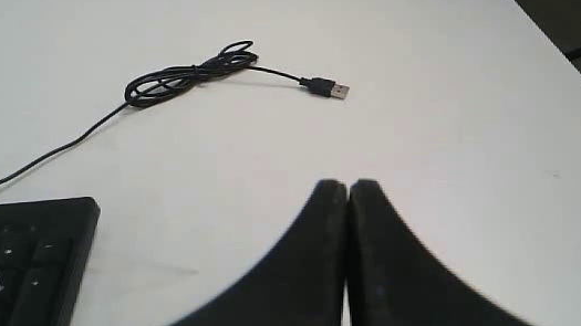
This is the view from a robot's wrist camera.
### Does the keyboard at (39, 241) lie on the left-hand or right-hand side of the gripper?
left

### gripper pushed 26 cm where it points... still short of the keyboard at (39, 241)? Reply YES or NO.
NO

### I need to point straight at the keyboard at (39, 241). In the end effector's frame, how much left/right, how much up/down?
left: 16.6 cm, then down: 10.8 cm

